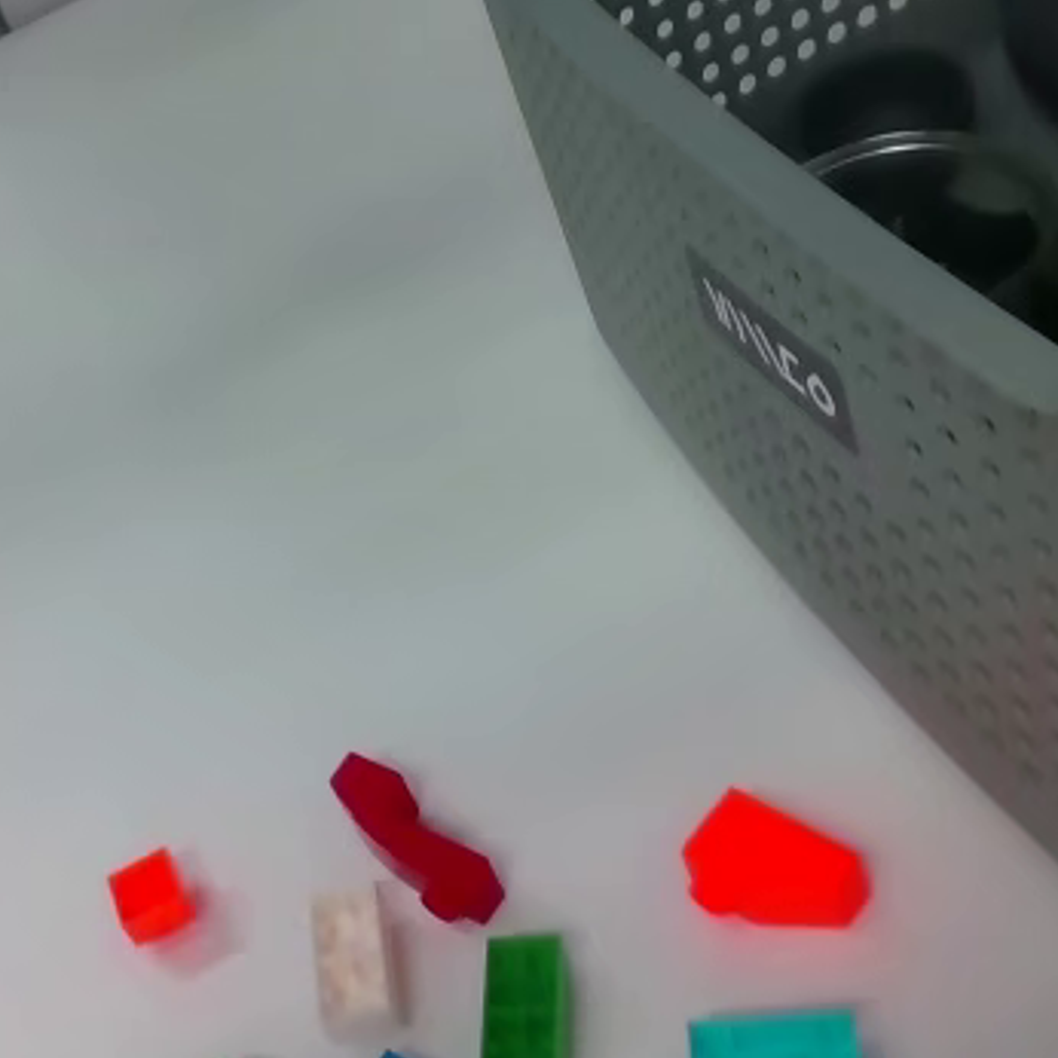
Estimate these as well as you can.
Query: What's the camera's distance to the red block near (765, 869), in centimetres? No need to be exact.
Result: 38 cm
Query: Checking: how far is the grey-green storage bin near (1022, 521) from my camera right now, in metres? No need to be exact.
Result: 0.30 m
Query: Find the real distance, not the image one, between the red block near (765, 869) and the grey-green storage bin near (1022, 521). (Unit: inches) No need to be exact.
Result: 5 in
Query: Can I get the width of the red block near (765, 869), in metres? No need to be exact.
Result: 0.02 m
